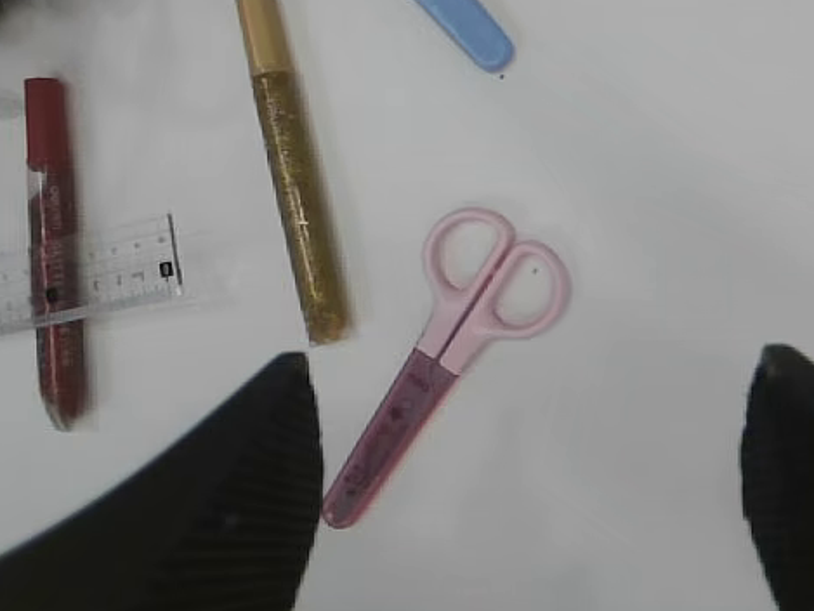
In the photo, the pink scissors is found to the left of the gripper.
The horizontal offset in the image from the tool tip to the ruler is 0.136 metres left.
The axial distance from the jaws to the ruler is 0.166 metres.
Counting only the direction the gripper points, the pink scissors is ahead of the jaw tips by 0.152 metres.
